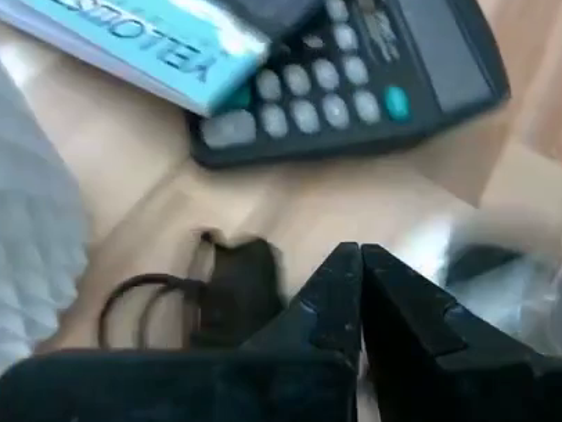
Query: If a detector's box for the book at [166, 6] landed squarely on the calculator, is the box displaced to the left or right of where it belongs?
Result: right
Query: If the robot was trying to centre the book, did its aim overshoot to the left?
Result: no
